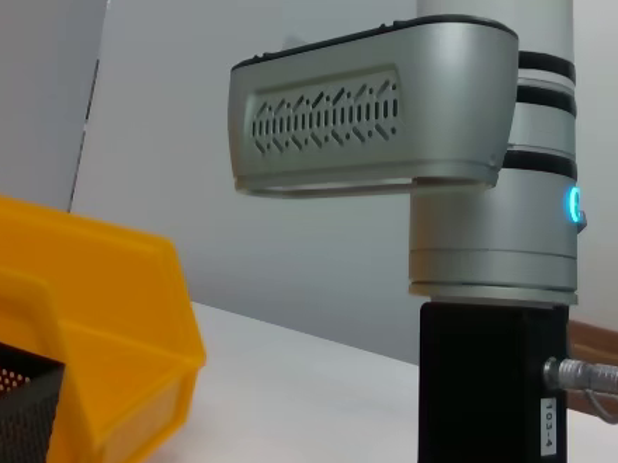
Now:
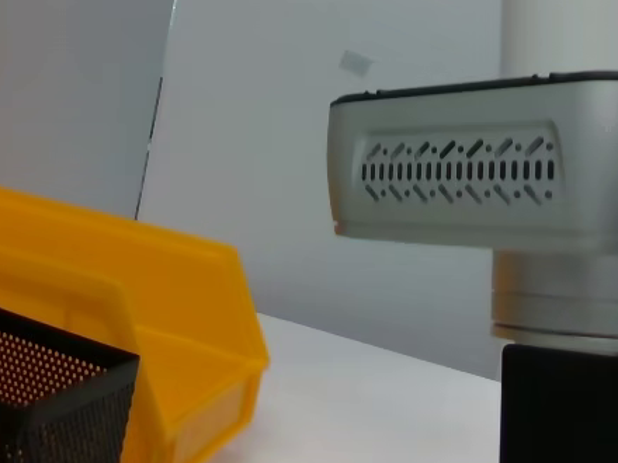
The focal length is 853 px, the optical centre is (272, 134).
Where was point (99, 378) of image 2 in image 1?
[20, 388]
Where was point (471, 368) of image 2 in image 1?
[405, 357]
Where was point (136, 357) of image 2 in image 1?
[61, 364]
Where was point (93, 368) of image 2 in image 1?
[14, 377]
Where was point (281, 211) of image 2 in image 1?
[221, 198]
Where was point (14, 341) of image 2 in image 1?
out of view
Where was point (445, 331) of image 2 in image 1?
[385, 320]
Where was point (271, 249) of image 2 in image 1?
[210, 237]
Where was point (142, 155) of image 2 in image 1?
[77, 139]
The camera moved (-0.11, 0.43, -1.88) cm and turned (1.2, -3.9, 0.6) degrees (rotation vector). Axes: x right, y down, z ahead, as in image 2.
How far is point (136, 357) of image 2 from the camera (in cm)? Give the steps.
Match in image 1: (61, 364)
Lens distortion: small
Without the rotation = (61, 364) rotated by (-1.2, 3.9, -0.6) degrees = (123, 382)
Parallax in y = 382 − 357 = 25 px
Pixels from centre = 382 − 134 = 248 px
Depth = (focal length × move down − pixels from centre × move ahead) / parallax = (853 × 0.43 − 248 × (-1.88)) / 25 = (366.79 − (-466.24)) / 25 = 833.03 / 25 = 33.3 cm
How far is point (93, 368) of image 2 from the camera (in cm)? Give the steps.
Match in image 1: (14, 377)
Lens distortion: small
Without the rotation = (14, 377) rotated by (-1.2, 3.9, -0.6) degrees = (77, 394)
Parallax in y = 394 − 368 = 26 px
Pixels from centre = 394 − 134 = 260 px
Depth = (focal length × move down − pixels from centre × move ahead) / parallax = (853 × 0.43 − 260 × (-1.88)) / 26 = (366.79 − (-488.8)) / 26 = 855.59 / 26 = 32.9 cm
